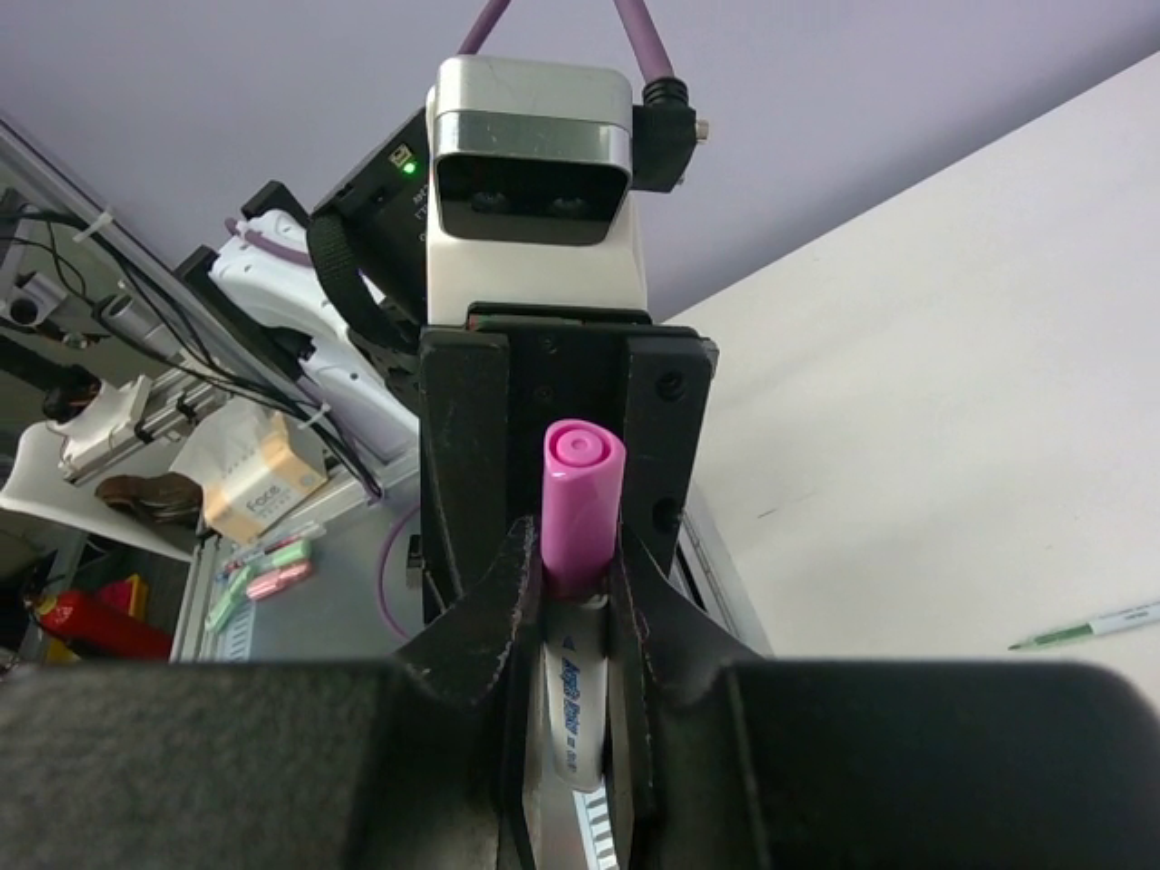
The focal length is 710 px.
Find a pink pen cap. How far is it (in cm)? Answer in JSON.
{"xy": [582, 452], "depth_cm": 10.3}
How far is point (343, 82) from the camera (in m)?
0.58
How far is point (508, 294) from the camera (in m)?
0.18
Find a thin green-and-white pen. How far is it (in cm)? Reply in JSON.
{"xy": [1093, 629], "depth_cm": 42.3}
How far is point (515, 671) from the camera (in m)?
0.08
